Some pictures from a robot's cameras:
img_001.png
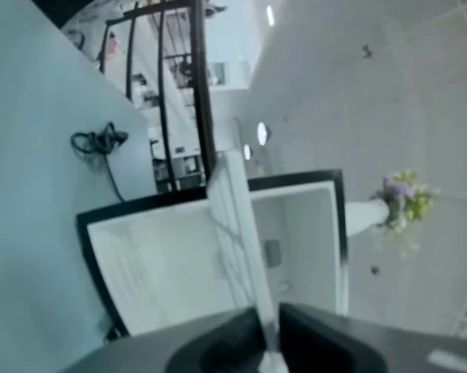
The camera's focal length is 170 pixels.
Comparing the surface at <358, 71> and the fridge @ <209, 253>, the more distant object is the surface at <358, 71>.
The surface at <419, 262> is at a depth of 1.37 metres.
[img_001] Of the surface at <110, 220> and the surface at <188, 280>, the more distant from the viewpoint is the surface at <188, 280>.
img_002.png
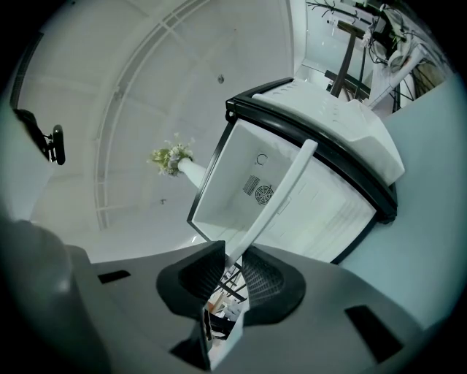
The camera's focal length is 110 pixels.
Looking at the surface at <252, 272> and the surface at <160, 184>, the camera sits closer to the surface at <252, 272>.
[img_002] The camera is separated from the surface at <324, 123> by 0.15 metres.
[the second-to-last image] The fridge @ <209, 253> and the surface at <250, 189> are 0.27 metres apart.
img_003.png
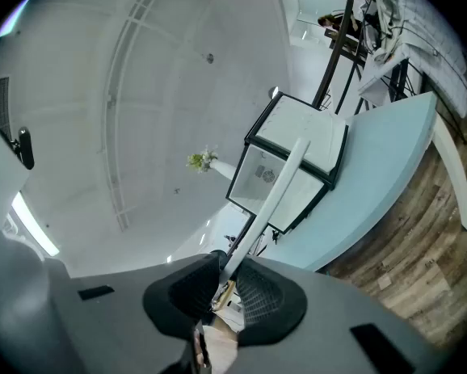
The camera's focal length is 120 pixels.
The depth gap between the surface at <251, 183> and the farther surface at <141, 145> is 1.12 metres.
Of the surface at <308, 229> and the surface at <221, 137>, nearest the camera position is the surface at <308, 229>.
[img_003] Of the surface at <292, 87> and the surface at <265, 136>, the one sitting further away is the surface at <292, 87>.
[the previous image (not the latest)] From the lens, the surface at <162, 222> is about 2.54 metres away.
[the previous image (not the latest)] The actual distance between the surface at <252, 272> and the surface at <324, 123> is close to 0.26 metres.
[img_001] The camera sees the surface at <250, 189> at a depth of 0.25 metres.
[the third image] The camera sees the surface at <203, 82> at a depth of 2.28 metres.
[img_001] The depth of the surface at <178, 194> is 0.25 metres.
